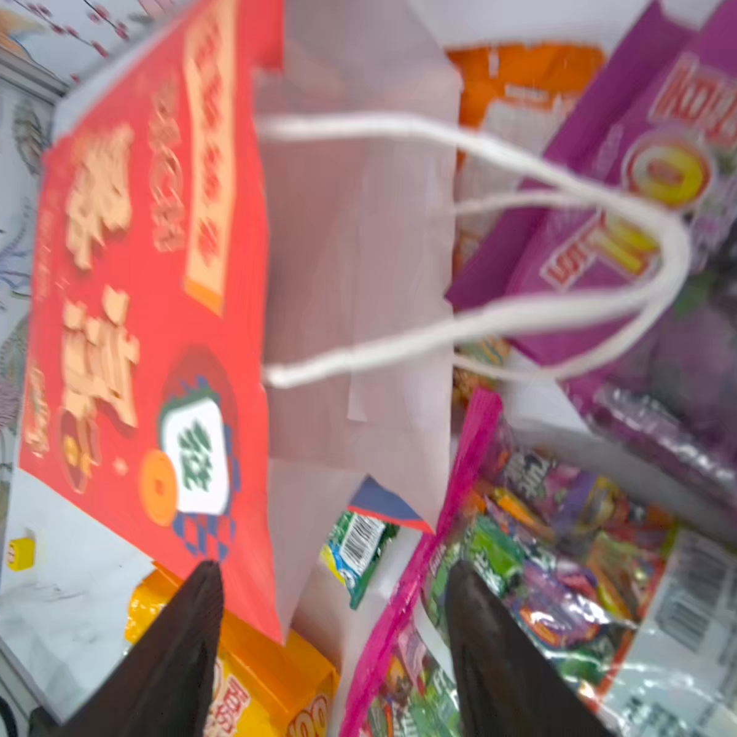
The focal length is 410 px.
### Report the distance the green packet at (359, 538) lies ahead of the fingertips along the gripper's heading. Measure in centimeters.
10 centimeters.

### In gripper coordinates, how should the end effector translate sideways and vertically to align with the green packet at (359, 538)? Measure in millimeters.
Right 14 millimeters, then down 104 millimeters.

